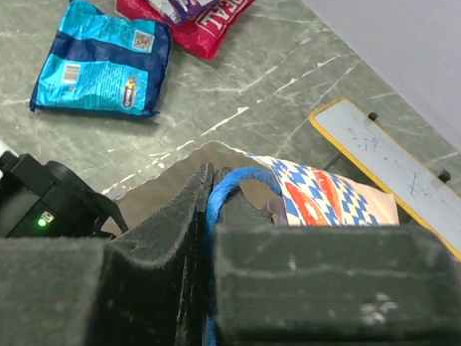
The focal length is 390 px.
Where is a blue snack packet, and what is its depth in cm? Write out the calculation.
Pixel: (105, 66)
Edge pixels: (49, 53), (161, 85)
Size in the image = sqrt((161 - 49)^2 + (85 - 53)^2) = 116 px
Actual size ≈ 16.4 cm
Distance = focal length * actual size / size in the image = 390 * 16.4 / 116 = 55.1 cm
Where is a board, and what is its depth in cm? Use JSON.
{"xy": [429, 202], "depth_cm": 50.5}
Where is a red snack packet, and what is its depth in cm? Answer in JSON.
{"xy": [200, 36], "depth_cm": 64.5}
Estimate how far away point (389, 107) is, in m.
0.71
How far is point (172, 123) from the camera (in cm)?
59.9
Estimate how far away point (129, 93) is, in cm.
55.3
